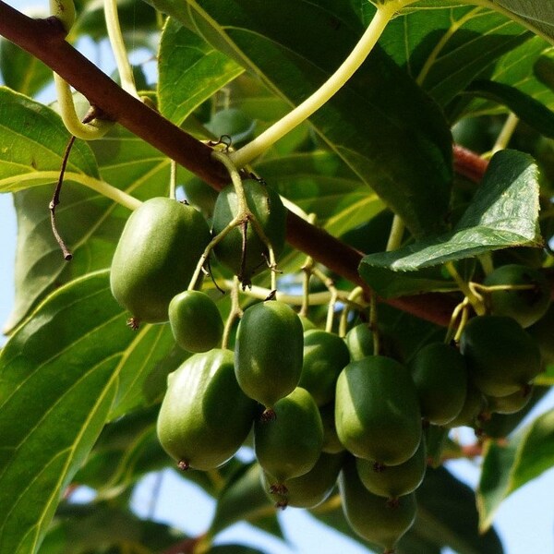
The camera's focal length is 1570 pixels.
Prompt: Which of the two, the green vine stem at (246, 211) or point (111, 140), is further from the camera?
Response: point (111, 140)

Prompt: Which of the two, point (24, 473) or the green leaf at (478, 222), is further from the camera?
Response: point (24, 473)

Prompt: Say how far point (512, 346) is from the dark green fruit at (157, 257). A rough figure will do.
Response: approx. 10 centimetres

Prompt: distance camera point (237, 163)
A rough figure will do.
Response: approx. 37 centimetres

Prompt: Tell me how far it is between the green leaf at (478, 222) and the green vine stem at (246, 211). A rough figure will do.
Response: approx. 5 centimetres

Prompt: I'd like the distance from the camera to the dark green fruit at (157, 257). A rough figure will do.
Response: approx. 35 centimetres

